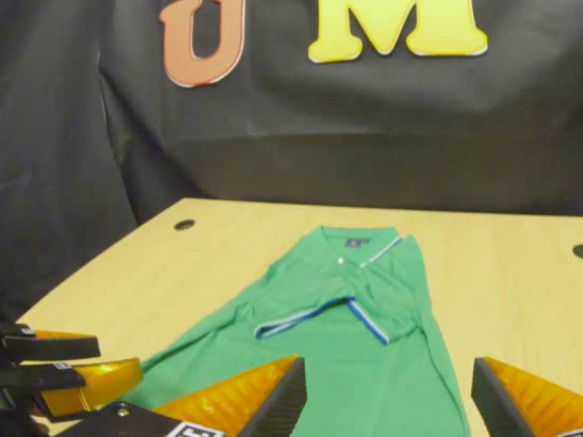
Camera-to-spot at [304, 240] range?
A: 62 centimeters
B: 30 centimeters
A
Camera-to-spot at [264, 187] range?
A: 46 centimeters
B: 86 centimeters
C: 24 centimeters
B
Camera-to-spot at [293, 379] range?
A: 23 centimeters
B: 13 centimeters
B
